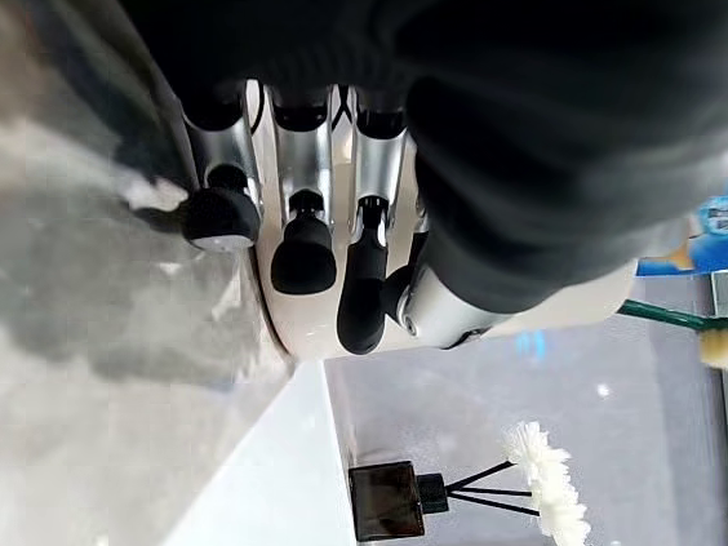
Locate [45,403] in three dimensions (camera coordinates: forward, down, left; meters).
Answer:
(0.065, 0.021, 0.052)

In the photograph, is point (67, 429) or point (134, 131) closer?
point (67, 429)

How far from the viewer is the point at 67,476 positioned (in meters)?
0.066

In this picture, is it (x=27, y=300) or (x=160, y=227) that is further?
(x=160, y=227)

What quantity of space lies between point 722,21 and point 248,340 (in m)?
0.151

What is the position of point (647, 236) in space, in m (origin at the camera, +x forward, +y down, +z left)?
(0.067, -0.006, -0.047)

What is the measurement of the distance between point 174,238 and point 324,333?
3.88 inches

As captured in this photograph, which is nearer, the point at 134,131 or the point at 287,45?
the point at 287,45

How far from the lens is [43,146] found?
7.2cm

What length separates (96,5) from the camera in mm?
93

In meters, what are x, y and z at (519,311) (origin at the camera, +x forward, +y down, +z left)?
(0.088, 0.009, -0.034)

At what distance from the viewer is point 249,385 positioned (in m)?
0.153

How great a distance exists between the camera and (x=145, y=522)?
3.27 inches

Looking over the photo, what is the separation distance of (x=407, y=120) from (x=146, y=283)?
72 millimetres

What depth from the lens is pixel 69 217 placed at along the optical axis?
0.076m

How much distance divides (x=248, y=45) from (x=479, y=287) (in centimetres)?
5.9

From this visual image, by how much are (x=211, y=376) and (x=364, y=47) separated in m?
0.101

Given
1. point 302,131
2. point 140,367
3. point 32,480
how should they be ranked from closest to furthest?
1. point 32,480
2. point 140,367
3. point 302,131

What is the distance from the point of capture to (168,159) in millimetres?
116

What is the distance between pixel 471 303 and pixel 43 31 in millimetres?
97

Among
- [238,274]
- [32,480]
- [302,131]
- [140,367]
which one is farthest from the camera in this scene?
[238,274]

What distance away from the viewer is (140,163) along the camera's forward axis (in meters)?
0.102

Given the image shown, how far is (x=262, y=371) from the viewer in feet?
0.559
